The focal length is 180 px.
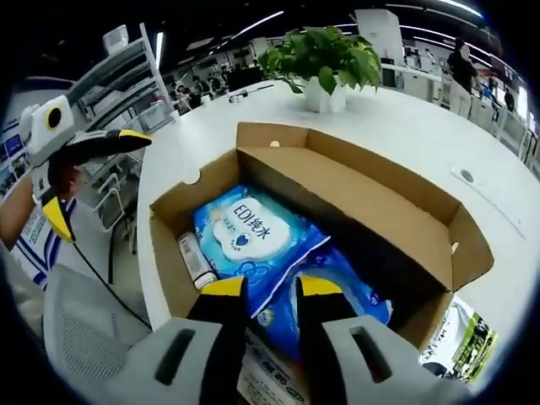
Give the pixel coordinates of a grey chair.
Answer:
(75, 338)

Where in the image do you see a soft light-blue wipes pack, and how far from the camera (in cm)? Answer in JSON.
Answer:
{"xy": [253, 225], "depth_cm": 19.6}

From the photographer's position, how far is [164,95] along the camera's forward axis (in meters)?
1.381

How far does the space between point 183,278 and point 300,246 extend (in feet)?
0.428

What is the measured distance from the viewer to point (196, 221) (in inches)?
9.48

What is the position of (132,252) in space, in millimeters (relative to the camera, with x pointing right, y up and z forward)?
(-1351, -518, 1282)

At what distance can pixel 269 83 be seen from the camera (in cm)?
120.0

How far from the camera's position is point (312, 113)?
51.9 cm

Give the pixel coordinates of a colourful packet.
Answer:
[460,338]

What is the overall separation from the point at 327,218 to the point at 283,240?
4.9 cm

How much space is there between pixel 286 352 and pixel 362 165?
0.260 meters

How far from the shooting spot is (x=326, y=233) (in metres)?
0.154

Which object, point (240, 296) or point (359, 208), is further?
point (359, 208)

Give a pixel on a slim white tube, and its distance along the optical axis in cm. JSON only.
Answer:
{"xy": [196, 257], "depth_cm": 19.9}

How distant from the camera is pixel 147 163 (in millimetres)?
625

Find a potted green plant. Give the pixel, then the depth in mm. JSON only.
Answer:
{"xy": [325, 54], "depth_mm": 326}

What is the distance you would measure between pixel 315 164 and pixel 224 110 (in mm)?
787

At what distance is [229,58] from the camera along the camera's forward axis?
4631 mm

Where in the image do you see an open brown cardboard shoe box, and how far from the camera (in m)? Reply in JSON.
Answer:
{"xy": [354, 196], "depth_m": 0.161}

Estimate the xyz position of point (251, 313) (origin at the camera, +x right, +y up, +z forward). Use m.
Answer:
(-0.015, -0.091, 0.121)

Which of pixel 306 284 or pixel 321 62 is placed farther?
pixel 321 62

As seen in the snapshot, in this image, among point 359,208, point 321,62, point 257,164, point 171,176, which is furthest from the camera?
point 171,176

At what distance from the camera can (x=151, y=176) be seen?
0.498m
